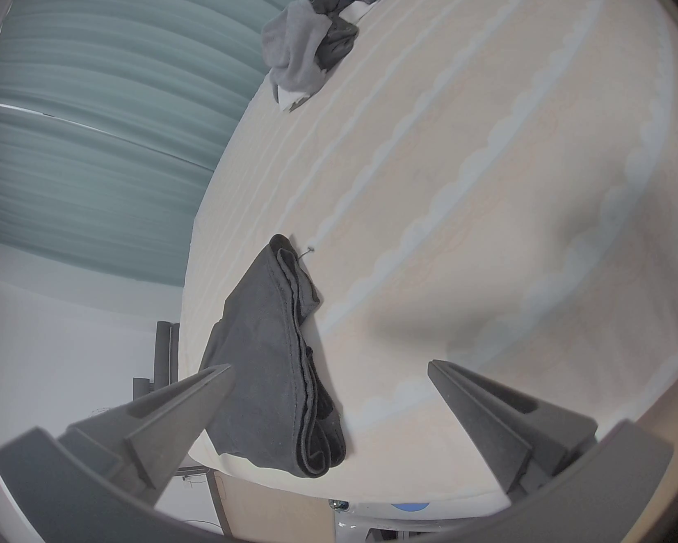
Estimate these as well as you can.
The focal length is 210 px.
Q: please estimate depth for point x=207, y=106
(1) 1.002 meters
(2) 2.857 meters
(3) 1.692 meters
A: (1) 1.002 meters
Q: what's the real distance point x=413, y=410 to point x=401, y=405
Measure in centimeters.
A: 0.8 centimeters
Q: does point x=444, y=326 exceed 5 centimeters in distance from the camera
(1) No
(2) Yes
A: (2) Yes
